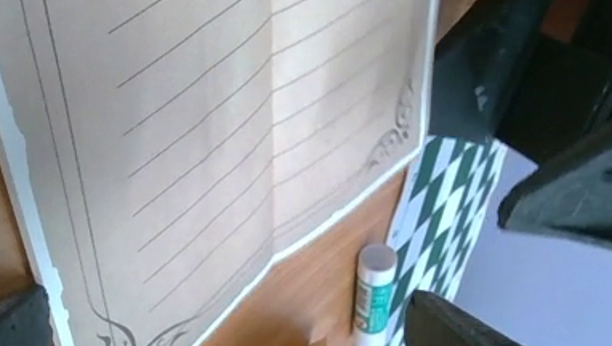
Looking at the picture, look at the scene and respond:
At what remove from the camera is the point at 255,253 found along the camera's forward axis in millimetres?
243

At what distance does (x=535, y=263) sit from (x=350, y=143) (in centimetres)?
61.6

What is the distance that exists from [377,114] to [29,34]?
7.57 inches

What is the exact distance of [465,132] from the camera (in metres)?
0.313

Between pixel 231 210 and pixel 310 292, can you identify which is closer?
pixel 231 210

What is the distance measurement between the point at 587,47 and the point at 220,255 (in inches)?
7.15

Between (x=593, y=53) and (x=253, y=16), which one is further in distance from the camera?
(x=593, y=53)

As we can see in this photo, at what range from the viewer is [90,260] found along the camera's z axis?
158 millimetres

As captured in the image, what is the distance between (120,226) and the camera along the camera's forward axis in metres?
0.164

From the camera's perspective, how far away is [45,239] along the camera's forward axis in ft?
0.461

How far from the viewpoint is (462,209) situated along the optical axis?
597mm

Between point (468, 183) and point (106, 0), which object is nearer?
point (106, 0)

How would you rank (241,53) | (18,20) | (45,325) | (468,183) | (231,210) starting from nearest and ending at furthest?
(18,20), (45,325), (241,53), (231,210), (468,183)

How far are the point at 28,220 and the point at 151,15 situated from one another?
0.050 meters

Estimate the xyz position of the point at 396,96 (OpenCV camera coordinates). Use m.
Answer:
(0.037, -0.032, 0.302)

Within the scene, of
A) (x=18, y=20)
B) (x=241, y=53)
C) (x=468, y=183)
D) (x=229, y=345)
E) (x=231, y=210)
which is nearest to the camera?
(x=18, y=20)

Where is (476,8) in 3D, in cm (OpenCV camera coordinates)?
(6.9, -6.7, 29.8)

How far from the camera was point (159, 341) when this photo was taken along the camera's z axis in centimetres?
20.3

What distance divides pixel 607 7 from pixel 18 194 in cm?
25.6

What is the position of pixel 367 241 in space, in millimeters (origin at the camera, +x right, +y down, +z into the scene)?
(32, 37, 373)

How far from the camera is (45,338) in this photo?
0.145m

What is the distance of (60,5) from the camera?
0.404 ft

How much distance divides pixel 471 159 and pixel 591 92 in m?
0.254
